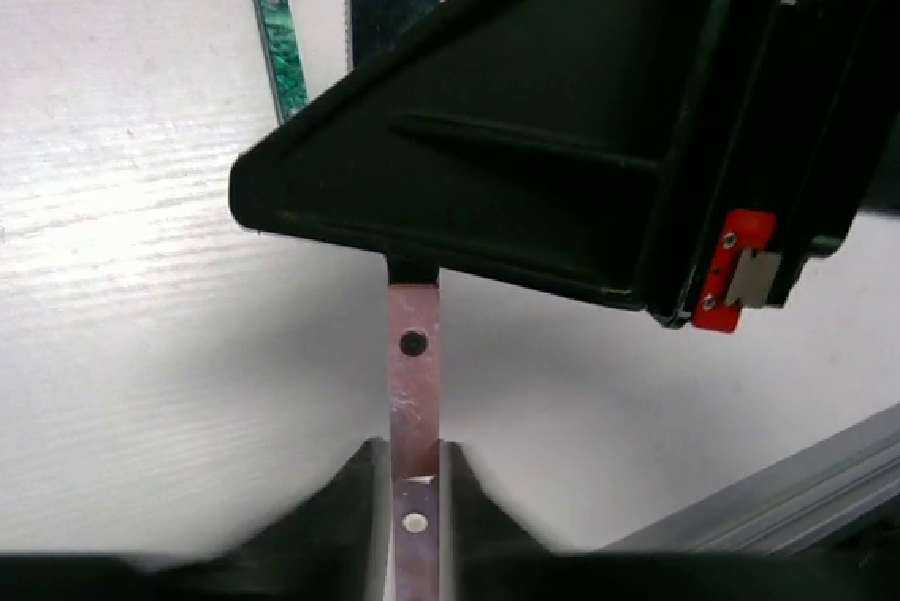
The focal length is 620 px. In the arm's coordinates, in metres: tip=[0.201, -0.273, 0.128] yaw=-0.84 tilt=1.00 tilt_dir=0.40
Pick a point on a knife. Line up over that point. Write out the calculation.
Knife: at (414, 379)
Where the gripper would land: (296, 434)
Error right in the picture ≈ -0.008 m (as if seen from straight overhead; perspective puts the point's pixel right of the landing spot)
Error up in the picture ≈ 0.017 m
Picture right, in the arm's axes = (cos(yaw), sin(yaw)) = (cos(-0.84), sin(-0.84)) = (0.667, -0.745)
Picture up, in the arm's axes = (-sin(yaw), cos(yaw)) = (0.745, 0.667)
Move = error right × picture right + error up × picture up = -0.008 × (0.667, -0.745) + 0.017 × (0.745, 0.667) = (0.007, 0.017) m
New position = tip + move = (0.201, -0.273) + (0.007, 0.017) = (0.208, -0.256) m
Length of the move = √(0.007² + 0.017²) = 0.018 m
Lined up before moving (within 0.02 m)? 0.018 < 0.02, so yes
